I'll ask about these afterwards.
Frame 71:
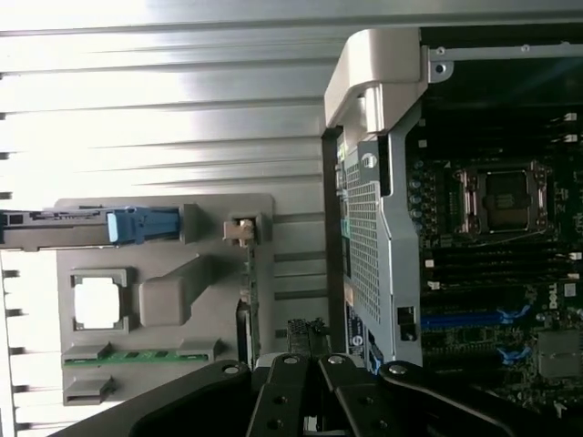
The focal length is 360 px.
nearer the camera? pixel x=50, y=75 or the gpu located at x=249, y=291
The gpu located at x=249, y=291
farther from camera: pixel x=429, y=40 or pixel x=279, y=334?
Pixel x=279, y=334
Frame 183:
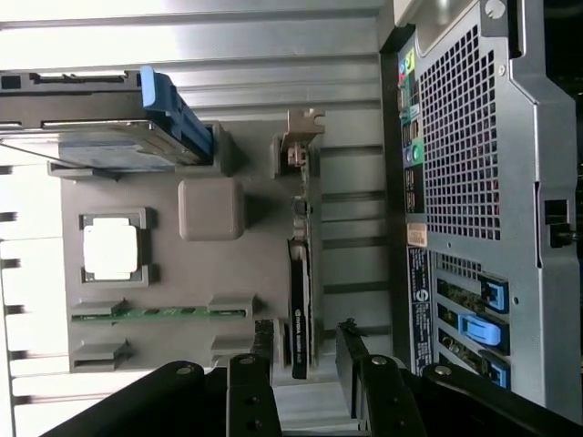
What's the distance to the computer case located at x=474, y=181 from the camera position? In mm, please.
Approx. 193 mm
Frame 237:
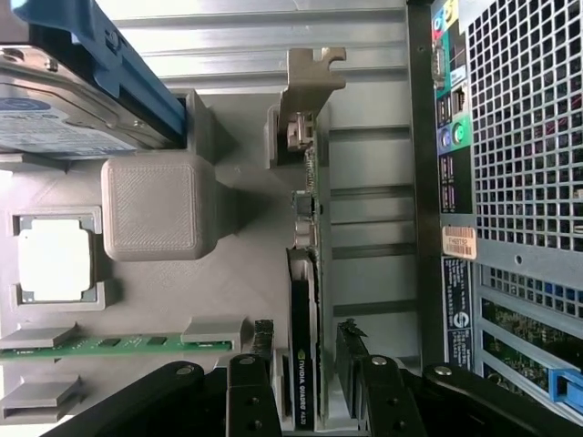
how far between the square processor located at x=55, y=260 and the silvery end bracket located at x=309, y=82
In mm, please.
Approx. 192 mm
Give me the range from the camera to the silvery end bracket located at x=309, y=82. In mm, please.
Approx. 116 mm
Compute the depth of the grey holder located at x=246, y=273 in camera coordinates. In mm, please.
Approx. 238 mm
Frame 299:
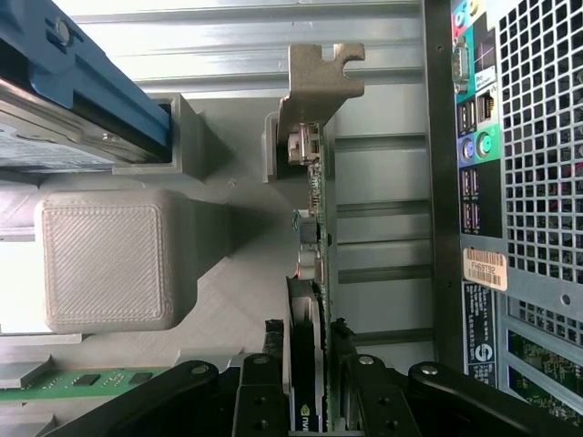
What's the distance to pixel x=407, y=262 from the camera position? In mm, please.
Approx. 219 mm
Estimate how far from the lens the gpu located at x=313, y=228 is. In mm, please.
Approx. 140 mm
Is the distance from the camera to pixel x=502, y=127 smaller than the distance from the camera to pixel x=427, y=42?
Yes
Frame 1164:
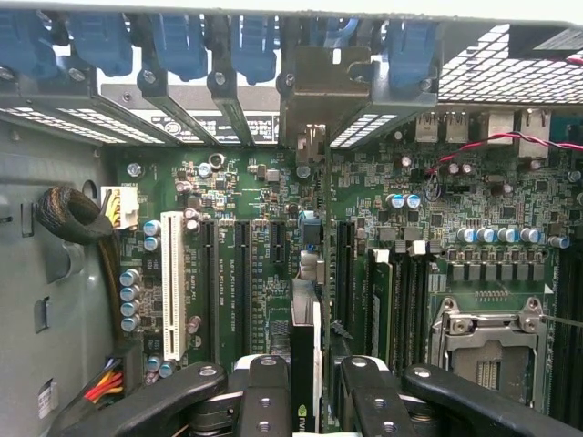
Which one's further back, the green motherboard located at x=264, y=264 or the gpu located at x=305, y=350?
The green motherboard
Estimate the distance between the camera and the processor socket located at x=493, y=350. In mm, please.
Approx. 226 mm
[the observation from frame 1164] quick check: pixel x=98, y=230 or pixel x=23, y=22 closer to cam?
Pixel x=23, y=22
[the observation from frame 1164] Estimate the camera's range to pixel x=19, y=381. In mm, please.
Approx. 143 mm
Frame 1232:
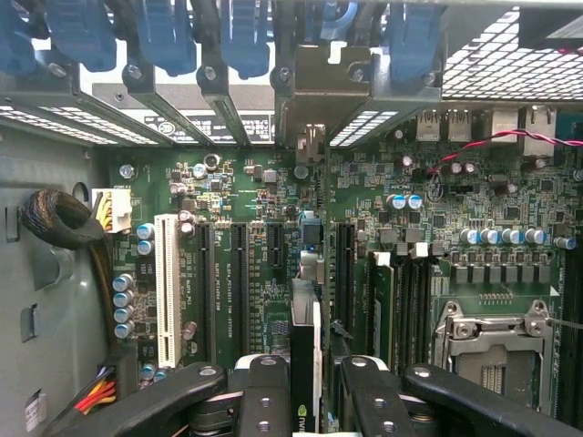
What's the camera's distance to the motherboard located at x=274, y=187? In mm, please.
Approx. 209 mm
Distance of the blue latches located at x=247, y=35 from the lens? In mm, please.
Approx. 85 mm
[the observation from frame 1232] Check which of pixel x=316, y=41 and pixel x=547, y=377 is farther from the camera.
Pixel x=547, y=377
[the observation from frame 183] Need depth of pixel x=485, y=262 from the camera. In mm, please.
Approx. 186 mm
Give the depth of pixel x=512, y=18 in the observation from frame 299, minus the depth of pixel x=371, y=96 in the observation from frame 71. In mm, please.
-57 mm
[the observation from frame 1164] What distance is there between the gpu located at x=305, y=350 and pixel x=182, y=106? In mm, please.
Approx. 96 mm
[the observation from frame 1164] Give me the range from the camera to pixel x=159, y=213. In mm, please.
Approx. 213 mm
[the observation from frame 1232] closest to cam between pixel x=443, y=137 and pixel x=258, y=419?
Pixel x=258, y=419
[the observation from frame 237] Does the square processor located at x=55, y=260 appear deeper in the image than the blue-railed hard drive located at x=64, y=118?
Yes
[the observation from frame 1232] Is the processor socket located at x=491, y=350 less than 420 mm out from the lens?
Yes
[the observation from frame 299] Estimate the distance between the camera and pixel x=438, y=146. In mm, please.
Approx. 200 mm
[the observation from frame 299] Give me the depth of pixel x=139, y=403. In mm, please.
Approx. 81 mm
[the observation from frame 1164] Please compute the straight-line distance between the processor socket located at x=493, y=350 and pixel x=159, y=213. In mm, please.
Approx. 225 mm
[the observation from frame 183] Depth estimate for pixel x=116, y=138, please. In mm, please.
Approx. 176 mm
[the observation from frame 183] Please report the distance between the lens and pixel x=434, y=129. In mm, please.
Approx. 235 mm
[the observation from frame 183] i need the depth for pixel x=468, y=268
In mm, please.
Approx. 212 mm
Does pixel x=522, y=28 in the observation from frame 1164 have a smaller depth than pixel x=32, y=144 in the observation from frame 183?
Yes
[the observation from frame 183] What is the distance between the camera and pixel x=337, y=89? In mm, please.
Approx. 310 mm
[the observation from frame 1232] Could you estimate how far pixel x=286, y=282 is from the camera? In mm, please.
Approx. 213 mm
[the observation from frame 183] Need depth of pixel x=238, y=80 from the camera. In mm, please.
Approx. 308 mm
